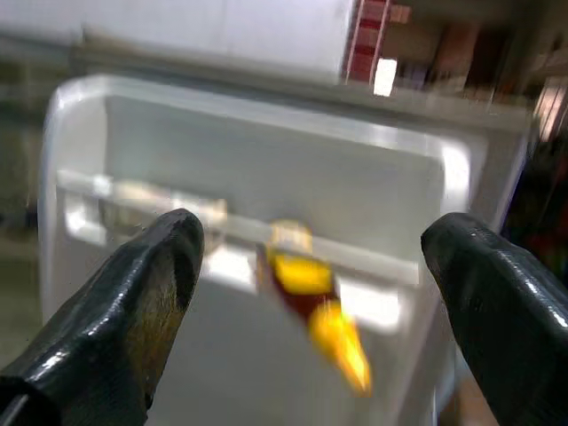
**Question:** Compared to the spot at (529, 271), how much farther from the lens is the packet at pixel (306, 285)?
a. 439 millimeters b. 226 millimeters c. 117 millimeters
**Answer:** b.

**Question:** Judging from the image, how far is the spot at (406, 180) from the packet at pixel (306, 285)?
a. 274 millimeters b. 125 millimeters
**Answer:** b.

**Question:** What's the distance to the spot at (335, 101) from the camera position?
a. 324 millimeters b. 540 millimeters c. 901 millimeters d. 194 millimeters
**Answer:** a.

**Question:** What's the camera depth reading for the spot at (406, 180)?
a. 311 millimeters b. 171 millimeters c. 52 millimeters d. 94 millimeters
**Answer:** a.

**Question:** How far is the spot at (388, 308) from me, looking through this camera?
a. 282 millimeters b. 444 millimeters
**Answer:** a.

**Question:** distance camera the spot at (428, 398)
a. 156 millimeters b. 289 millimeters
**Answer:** b.

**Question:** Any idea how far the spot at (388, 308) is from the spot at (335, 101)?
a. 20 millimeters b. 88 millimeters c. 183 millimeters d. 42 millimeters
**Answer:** c.

